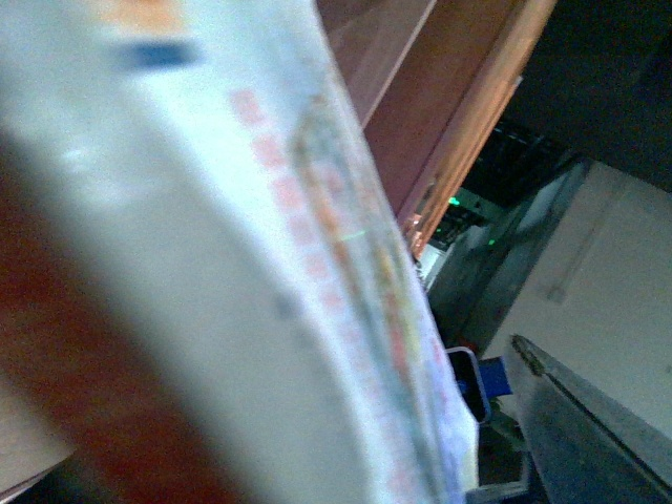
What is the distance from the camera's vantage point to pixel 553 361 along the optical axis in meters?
0.089

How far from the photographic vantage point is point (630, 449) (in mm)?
67

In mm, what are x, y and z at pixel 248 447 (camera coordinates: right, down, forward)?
(-16, 35, 76)

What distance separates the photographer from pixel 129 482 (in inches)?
2.22

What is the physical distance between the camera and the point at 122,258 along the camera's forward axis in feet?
0.258

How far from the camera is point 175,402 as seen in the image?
2.98 inches

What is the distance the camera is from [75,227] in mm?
78

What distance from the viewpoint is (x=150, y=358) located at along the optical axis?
78mm

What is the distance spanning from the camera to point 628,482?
2.47 inches

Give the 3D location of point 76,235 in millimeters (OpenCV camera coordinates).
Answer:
(-49, -4, 78)

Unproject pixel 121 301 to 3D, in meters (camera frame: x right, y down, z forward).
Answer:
(-0.040, 0.008, 0.078)

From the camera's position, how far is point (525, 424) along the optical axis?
0.085 meters
